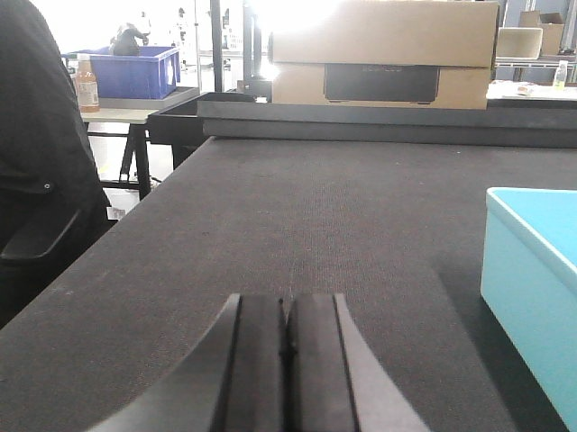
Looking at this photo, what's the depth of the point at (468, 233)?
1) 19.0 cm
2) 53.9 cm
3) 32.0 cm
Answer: 2) 53.9 cm
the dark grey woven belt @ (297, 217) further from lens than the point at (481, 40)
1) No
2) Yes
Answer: 1) No
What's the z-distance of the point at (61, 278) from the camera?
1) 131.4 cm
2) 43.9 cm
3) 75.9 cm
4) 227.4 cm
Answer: 2) 43.9 cm
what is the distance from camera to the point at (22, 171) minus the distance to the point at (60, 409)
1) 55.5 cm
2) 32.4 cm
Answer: 1) 55.5 cm
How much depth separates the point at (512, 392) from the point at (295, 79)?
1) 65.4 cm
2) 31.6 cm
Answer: 1) 65.4 cm
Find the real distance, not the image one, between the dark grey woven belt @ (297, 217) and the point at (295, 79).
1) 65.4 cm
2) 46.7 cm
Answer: 2) 46.7 cm
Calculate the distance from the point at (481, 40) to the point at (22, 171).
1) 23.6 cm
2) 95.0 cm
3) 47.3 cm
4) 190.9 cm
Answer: 2) 95.0 cm
